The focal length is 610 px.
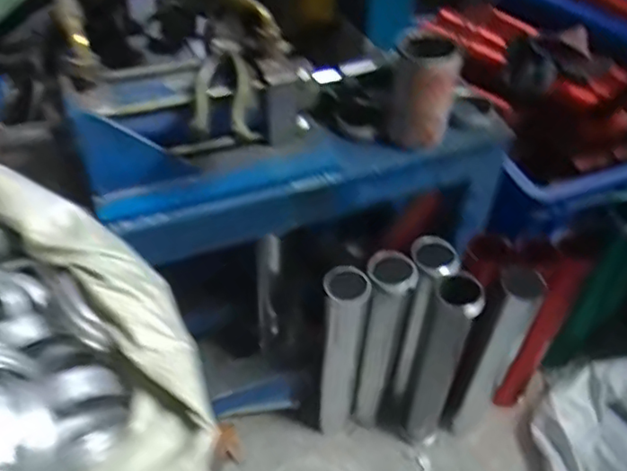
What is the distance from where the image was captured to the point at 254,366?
870mm

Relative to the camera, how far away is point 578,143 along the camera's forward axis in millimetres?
764

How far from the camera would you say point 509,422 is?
975 millimetres

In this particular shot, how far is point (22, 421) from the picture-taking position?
0.951ft

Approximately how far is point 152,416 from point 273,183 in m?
0.346

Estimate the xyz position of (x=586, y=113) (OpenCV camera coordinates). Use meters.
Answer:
(0.334, -0.149, 0.749)

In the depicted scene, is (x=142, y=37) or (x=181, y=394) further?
(x=142, y=37)

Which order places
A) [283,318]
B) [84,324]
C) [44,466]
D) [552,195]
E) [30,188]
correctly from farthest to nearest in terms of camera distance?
[283,318] → [552,195] → [30,188] → [84,324] → [44,466]

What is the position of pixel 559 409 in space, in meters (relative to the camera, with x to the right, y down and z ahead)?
(0.377, 0.267, 0.938)

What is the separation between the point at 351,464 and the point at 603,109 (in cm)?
63.3

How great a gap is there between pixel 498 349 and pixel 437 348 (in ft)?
0.294

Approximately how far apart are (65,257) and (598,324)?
2.976ft

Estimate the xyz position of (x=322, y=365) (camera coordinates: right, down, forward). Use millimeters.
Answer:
(13, 190, 897)

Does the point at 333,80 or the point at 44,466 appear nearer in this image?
the point at 44,466

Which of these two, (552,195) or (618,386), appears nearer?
(552,195)

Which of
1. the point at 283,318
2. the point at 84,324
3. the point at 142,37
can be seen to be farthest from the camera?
the point at 283,318

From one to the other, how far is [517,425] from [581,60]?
1.877 feet

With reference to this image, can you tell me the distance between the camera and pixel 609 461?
2.965 feet

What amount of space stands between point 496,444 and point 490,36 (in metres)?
0.621

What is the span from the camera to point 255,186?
2.006 ft

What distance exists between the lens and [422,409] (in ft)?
2.955

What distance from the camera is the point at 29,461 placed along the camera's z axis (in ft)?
0.933

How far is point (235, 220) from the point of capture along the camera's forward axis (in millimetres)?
621
